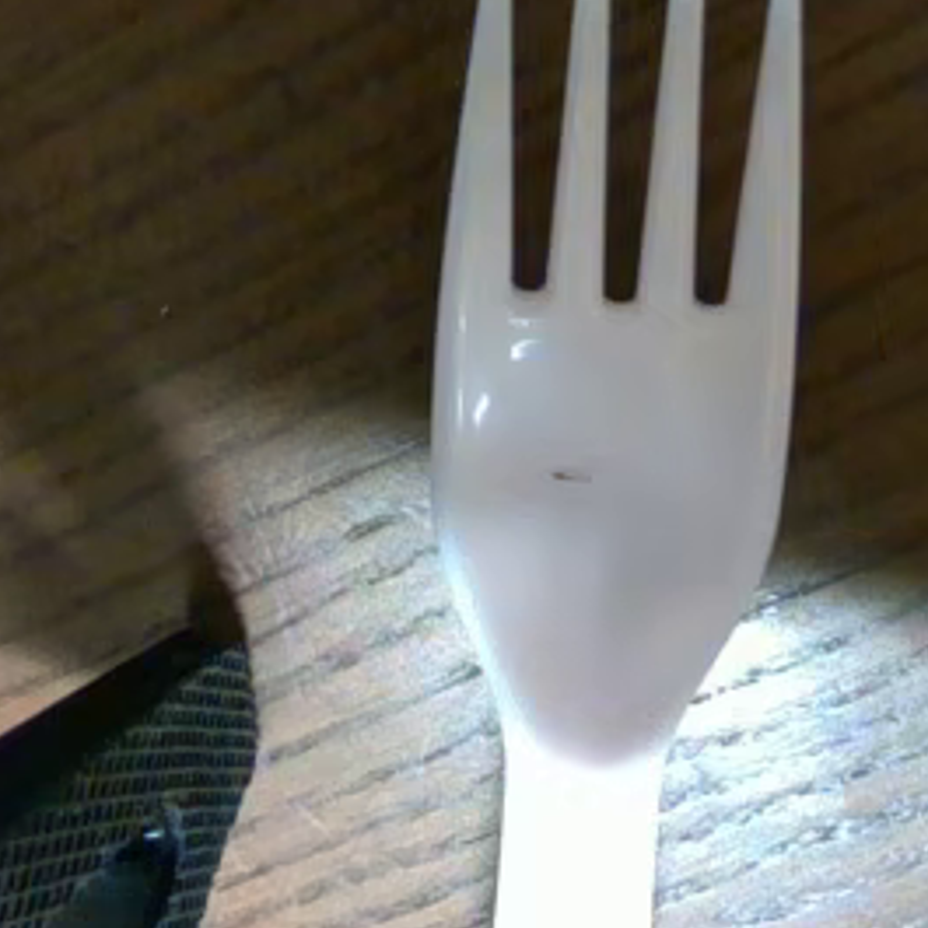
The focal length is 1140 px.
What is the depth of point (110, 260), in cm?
8.3
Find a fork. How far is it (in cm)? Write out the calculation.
Location: (614, 400)
Opposite edges: (435, 456), (781, 471)
Apparent span = √((781 − 435)² + (471 − 456)²) = 346 px
True span ≈ 2.7 cm
Depth = focal length × true span ÷ apparent span = 1140 × 2.7 ÷ 346 = 8.9 cm
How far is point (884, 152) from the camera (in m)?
0.08
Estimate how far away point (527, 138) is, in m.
0.08
